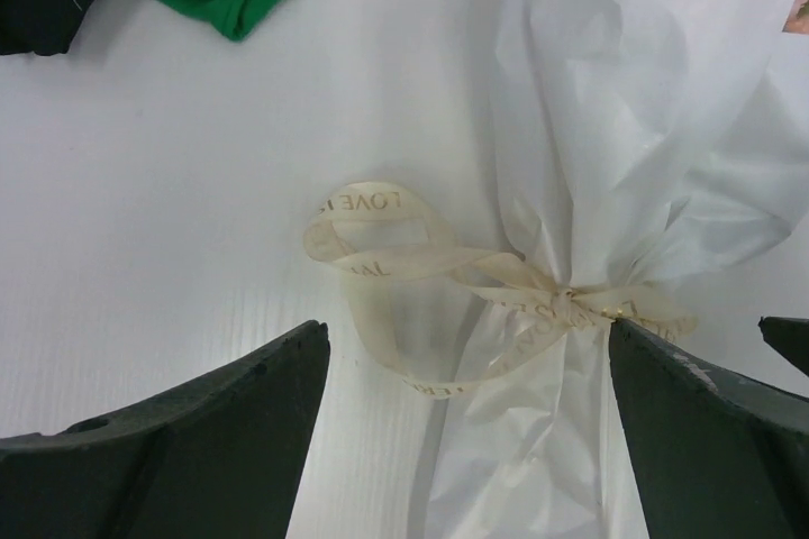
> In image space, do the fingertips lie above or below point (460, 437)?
above
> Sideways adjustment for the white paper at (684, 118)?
right: 8.6 cm
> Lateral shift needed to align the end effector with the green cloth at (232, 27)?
left: 12.9 cm
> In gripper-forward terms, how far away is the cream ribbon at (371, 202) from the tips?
roughly 12.4 cm
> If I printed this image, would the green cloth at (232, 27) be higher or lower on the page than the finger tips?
higher
